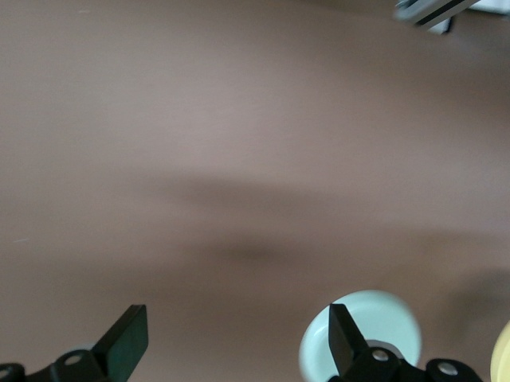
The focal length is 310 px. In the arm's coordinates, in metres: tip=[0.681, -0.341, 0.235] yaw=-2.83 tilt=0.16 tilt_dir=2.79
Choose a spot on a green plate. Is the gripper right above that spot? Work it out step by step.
Green plate: at (386, 318)
Where the gripper would land: (225, 208)
Gap right in the image ≈ 0.227 m
Gap up in the image ≈ -0.173 m
Image right, in the arm's axes = (cos(yaw), sin(yaw)) = (cos(-2.83), sin(-2.83)) = (-0.952, -0.307)
Image up, in the arm's axes = (-sin(yaw), cos(yaw)) = (0.307, -0.952)
Move = gap right × image right + gap up × image up = 0.227 × (-0.952, -0.307) + (-0.173) × (0.307, -0.952) = (-0.269, 0.095) m
Target = tip + move = (0.681, -0.341) + (-0.269, 0.095) = (0.412, -0.246) m
Distance to move = √((-0.269)² + 0.095²) = 0.285 m
Lined up (within 0.02 m)? 0.285 ≥ 0.02, so no
